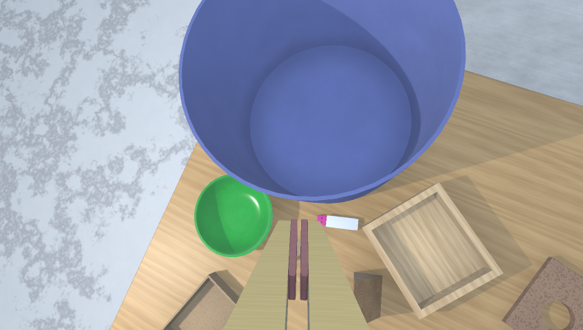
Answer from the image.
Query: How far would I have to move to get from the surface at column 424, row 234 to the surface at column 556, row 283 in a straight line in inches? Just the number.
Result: 5.7
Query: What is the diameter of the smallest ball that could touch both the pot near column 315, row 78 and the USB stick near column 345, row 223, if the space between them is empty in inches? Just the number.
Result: 0.6
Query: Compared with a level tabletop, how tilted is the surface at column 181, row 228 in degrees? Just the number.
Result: 0
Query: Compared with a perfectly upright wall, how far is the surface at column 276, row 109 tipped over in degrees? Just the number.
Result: 90
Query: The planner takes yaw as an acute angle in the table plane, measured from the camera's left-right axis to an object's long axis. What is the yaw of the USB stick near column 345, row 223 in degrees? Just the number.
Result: 7
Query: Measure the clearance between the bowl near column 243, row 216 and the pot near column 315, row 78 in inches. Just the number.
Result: 0.4
